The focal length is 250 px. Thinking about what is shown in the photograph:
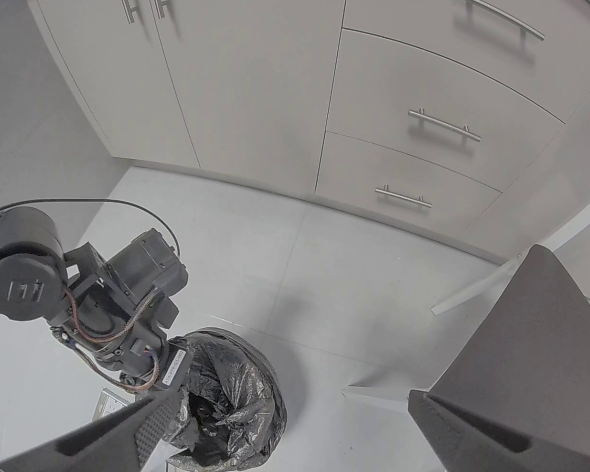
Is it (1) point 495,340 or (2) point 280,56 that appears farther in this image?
(2) point 280,56

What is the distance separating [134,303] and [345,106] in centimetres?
50.0

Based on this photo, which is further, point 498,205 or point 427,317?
point 427,317

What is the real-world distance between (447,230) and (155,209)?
973mm

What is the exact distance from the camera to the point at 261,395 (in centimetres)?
33.5

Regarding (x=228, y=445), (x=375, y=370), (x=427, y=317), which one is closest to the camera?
(x=228, y=445)

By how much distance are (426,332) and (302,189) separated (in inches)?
22.13

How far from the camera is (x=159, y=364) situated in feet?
0.695

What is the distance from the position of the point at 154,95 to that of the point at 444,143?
700 millimetres

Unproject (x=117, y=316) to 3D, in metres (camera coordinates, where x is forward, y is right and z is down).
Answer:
(0.173, -0.151, 0.064)

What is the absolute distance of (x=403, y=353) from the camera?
0.610 meters

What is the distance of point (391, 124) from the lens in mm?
480

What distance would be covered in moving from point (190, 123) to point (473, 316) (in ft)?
3.367

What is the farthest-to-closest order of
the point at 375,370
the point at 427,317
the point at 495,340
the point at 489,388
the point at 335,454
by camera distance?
the point at 427,317 > the point at 375,370 > the point at 335,454 > the point at 495,340 > the point at 489,388

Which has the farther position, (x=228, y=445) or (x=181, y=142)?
(x=181, y=142)

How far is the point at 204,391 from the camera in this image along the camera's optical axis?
0.343 metres

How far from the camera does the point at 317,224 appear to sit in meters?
0.814

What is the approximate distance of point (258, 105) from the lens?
53.4cm

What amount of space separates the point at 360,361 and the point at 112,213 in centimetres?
99.3

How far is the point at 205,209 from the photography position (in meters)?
0.827

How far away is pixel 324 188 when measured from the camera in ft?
2.303

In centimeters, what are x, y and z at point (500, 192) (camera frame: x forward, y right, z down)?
(49.7, 49.4, -11.9)

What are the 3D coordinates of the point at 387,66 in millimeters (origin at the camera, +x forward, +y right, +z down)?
(387, 162, -304)
